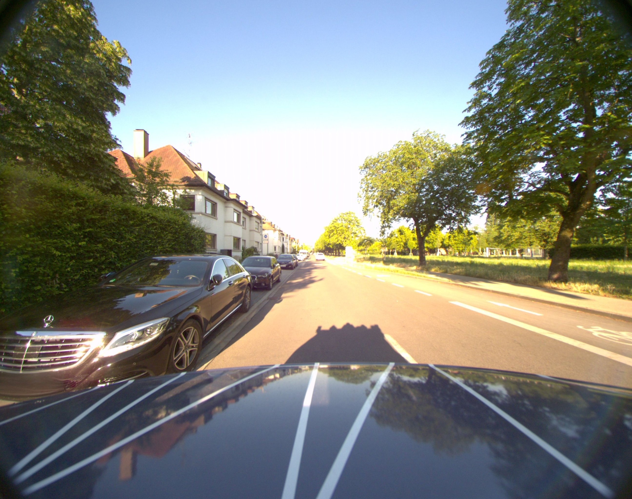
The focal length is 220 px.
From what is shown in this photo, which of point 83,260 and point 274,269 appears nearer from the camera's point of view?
point 83,260

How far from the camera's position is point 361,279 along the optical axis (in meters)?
13.0

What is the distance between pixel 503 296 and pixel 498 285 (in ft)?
8.89

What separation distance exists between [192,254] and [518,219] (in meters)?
14.6

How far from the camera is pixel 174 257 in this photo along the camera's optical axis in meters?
9.25

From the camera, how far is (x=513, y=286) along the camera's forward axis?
29.0 feet

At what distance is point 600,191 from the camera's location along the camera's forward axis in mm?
8694

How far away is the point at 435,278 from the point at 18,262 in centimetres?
1437

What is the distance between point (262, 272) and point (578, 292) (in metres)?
10.9

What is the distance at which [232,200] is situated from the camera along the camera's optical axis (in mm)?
22678

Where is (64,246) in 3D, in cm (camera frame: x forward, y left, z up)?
(520, 591, 14)

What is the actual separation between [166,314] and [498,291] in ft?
32.2

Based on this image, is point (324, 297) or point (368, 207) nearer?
point (324, 297)

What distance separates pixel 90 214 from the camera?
18.9 feet

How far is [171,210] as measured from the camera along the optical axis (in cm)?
1152

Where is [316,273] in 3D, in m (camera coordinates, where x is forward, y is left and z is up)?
(17.27, 0.05, -1.71)

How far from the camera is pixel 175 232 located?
944cm

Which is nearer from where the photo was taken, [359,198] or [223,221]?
[359,198]

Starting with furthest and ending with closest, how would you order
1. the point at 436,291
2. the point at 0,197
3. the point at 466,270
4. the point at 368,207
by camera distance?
the point at 368,207
the point at 466,270
the point at 436,291
the point at 0,197

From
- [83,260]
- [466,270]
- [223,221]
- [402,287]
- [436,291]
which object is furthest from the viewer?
[223,221]

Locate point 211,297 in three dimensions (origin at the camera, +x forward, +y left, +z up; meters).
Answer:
(3.71, 1.76, -0.76)

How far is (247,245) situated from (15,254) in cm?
2667

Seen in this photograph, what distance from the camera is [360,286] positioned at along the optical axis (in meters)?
10.5
